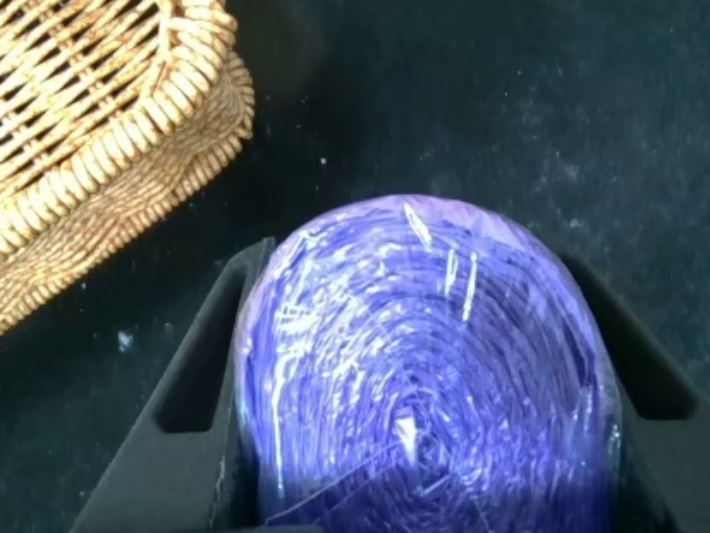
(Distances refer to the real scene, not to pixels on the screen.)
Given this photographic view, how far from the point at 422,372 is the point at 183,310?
0.423 ft

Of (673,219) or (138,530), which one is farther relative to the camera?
(673,219)

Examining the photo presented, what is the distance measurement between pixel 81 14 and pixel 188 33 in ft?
0.269

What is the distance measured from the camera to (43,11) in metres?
0.172

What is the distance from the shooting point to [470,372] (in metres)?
0.071

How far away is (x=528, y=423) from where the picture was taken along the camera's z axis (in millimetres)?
71

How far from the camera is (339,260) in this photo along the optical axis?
74mm

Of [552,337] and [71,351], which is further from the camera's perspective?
[71,351]

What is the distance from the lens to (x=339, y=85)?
0.605ft

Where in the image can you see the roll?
(425, 398)

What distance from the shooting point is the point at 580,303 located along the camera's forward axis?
0.251 feet

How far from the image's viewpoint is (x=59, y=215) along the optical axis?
11.7cm

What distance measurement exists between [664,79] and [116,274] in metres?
0.197

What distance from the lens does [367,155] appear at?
0.185m

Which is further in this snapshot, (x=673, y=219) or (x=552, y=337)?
(x=673, y=219)

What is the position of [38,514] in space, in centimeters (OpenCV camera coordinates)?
(-10.4, 8.2, 17.9)

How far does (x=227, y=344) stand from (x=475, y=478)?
4.1cm

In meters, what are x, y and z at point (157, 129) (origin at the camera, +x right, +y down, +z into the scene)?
(-0.042, -0.029, 0.117)
